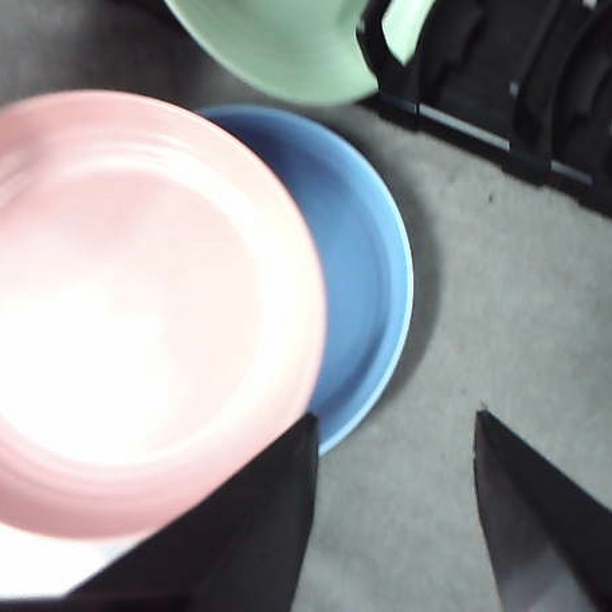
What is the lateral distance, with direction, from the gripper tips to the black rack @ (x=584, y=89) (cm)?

right 10.3 centimeters

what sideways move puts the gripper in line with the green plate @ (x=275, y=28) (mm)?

left 58 millimeters

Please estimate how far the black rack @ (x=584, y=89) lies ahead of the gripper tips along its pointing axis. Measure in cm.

around 24.0 centimeters

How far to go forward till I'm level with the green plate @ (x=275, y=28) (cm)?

around 22.2 centimeters

